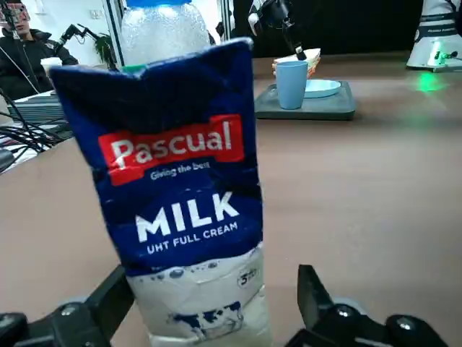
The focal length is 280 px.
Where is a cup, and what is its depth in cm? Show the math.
Pixel: (291, 72)
Opposite edges: (276, 85), (305, 85)
Size in pixels = 305 - 276 = 29 px
Actual size ≈ 6.9 cm
Depth = focal length · actual size / size in pixels = 280 · 6.9 / 29 = 66.6 cm
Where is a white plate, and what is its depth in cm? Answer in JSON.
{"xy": [318, 88], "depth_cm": 79.3}
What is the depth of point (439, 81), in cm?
86.4
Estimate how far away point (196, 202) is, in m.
0.119
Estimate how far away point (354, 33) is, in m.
1.587
